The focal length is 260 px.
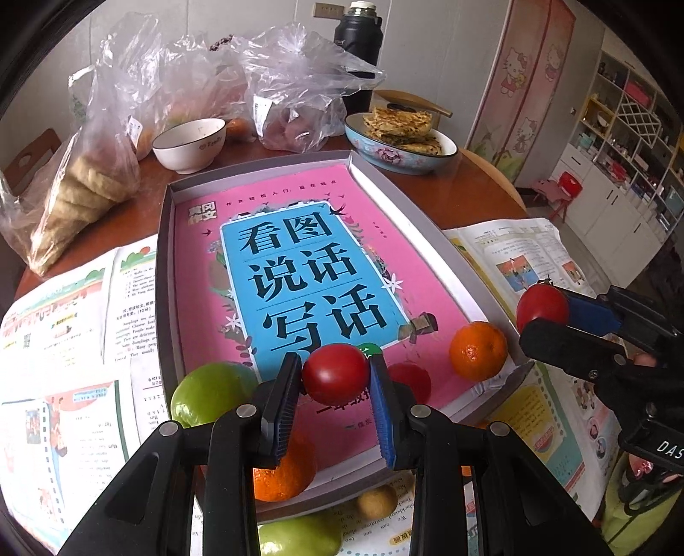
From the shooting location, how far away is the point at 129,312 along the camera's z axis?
0.584 feet

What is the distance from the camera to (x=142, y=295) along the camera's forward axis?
0.190m

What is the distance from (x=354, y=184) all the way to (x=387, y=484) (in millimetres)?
297

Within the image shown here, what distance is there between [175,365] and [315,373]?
0.323 ft

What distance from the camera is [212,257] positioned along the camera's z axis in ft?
0.688

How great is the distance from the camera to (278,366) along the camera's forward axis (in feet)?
0.533

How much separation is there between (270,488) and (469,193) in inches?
17.05

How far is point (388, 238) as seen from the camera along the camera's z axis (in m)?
0.244

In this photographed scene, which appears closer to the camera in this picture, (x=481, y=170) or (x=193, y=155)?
(x=193, y=155)

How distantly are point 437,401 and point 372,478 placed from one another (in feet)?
0.239

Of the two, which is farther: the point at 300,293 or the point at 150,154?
the point at 150,154

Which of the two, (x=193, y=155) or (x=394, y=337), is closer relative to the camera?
(x=394, y=337)

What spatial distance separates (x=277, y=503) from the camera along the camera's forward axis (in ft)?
0.333

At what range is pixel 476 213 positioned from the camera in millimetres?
324

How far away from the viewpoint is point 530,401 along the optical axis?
0.168 metres

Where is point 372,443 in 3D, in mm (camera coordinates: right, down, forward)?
(21, 90, 139)

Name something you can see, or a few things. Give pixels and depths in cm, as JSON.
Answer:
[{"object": "green apple", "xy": [210, 396], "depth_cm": 10.4}, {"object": "red tomato", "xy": [336, 373], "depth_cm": 10.7}, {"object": "tray", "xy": [169, 240], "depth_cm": 20.4}, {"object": "pink book", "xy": [299, 274], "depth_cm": 20.7}]

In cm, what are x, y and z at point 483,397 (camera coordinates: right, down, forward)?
(10.3, 7.4, 15.4)
